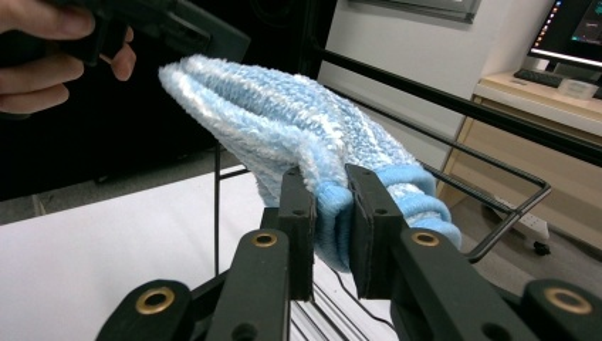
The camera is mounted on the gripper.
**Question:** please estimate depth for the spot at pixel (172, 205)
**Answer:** 510 mm.

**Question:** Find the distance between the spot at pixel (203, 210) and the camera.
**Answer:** 510 mm.

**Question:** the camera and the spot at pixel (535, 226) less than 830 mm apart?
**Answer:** No.

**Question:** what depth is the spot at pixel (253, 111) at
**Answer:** 121 mm.

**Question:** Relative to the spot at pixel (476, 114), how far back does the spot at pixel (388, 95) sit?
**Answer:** 570 mm.

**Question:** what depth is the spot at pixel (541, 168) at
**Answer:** 1126 mm.

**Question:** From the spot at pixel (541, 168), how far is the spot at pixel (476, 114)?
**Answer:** 442 mm.

